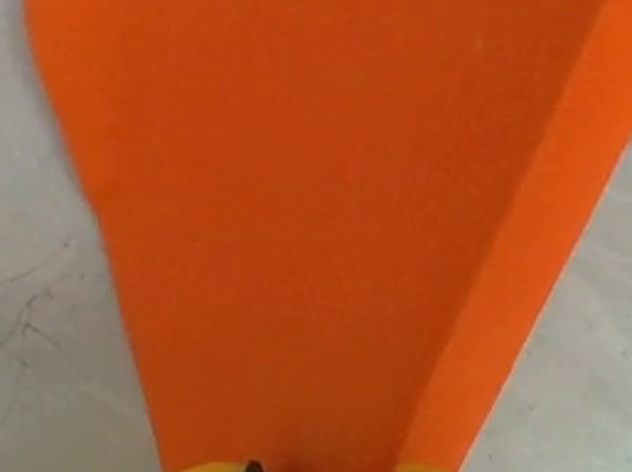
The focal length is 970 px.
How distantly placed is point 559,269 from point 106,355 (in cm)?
5.5

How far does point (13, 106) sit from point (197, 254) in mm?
27

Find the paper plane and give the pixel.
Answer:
[367,25]

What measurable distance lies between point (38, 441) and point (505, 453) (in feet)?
0.17

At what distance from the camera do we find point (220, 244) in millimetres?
104

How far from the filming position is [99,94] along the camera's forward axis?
0.354ft

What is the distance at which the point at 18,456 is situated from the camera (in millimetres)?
105

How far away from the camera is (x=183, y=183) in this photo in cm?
10.6

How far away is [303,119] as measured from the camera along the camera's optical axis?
3.96 inches

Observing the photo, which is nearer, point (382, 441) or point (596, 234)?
point (382, 441)

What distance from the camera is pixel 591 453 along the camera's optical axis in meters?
0.12

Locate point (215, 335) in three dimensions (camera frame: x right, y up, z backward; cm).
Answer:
(-1.1, -1.0, -10.4)

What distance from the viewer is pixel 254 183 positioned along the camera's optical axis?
10.3 centimetres

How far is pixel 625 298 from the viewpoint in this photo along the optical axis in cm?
12.0

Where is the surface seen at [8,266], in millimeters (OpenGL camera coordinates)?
(-34, -3, -106)

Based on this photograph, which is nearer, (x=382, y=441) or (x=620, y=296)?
(x=382, y=441)

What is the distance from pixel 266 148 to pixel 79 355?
3.1cm
